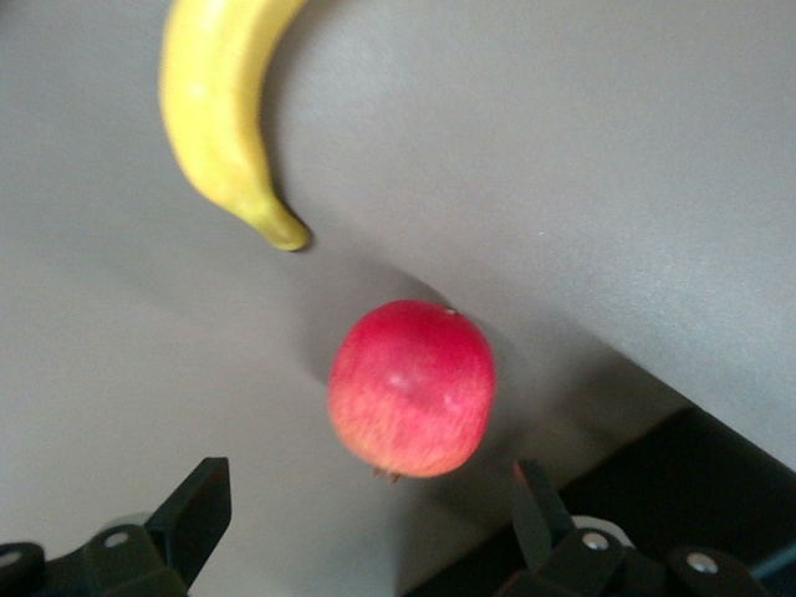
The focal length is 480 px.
Please give the three-axis offset from the jaws to the red fruit near (412,388).
Options: right by 0.014 meters, then down by 0.027 meters, then forward by 0.026 meters | right by 0.014 meters, then up by 0.027 meters, then forward by 0.026 meters

right by 0.014 meters, then up by 0.027 meters, then forward by 0.026 meters

Please give the three-axis offset from the jaws to the box near (709,499).
Options: right by 0.138 meters, then up by 0.022 meters, then forward by 0.032 meters | left by 0.138 meters, then down by 0.022 meters, then forward by 0.032 meters | right by 0.138 meters, then down by 0.022 meters, then forward by 0.032 meters | left by 0.138 meters, then up by 0.022 meters, then forward by 0.032 meters

right by 0.138 meters, then down by 0.022 meters, then forward by 0.032 meters

